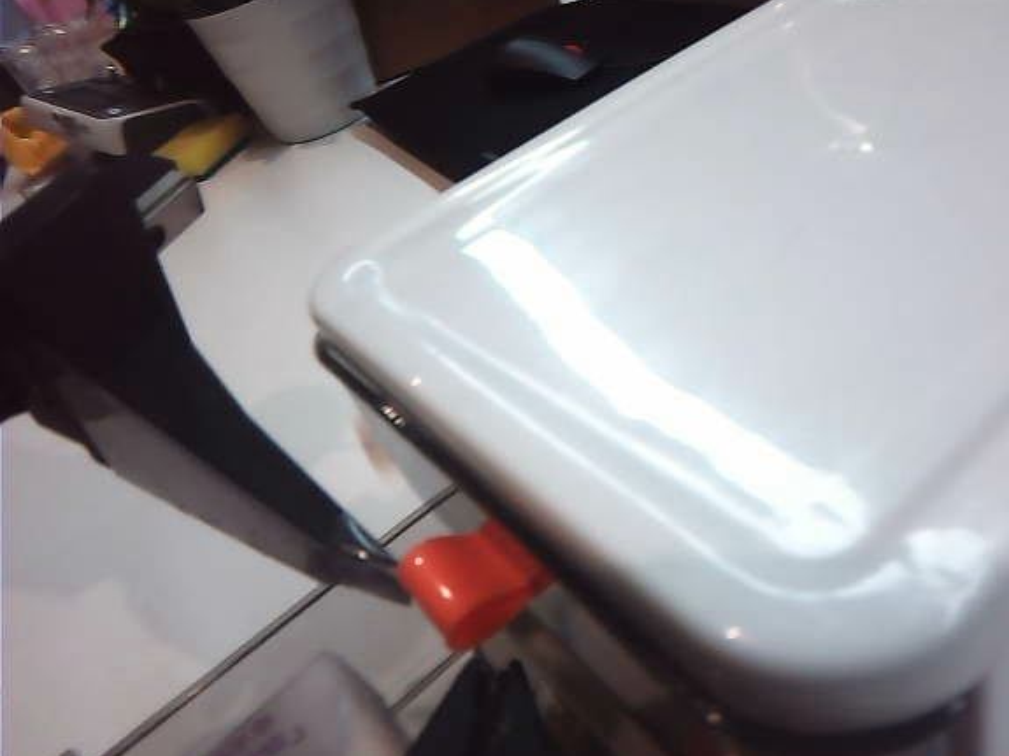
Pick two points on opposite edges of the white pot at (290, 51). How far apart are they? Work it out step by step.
Physical span: about 12.7 cm
Edge pixels: (237, 85), (360, 37)
Span in the image = sqrt((360 - 237)^2 + (85 - 37)^2) = 132 px
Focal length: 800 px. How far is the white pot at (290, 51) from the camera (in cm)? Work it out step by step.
Depth = focal length * physical span / span in the image = 800 * 12.7 / 132 = 77.0 cm
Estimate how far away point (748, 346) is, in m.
0.102
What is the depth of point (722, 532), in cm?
8.0
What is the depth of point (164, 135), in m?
0.868
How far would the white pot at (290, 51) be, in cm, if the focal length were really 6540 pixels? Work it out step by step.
Depth = focal length * physical span / span in the image = 6540 * 12.7 / 132 = 629.2 cm
